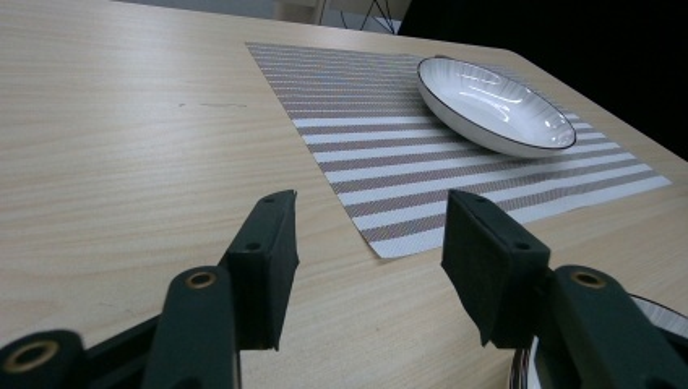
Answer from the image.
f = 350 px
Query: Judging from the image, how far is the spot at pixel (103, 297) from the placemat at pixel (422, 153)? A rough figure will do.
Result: 255 mm
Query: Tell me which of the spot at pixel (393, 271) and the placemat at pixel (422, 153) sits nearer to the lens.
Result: the spot at pixel (393, 271)
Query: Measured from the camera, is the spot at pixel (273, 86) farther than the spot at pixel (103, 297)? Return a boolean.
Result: true
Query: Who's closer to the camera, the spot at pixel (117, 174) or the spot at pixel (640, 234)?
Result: the spot at pixel (117, 174)
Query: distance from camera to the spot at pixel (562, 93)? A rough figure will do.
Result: 589 mm
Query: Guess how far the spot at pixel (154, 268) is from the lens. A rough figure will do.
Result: 172 mm
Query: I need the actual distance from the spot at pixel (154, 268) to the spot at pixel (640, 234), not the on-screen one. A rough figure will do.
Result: 397 mm
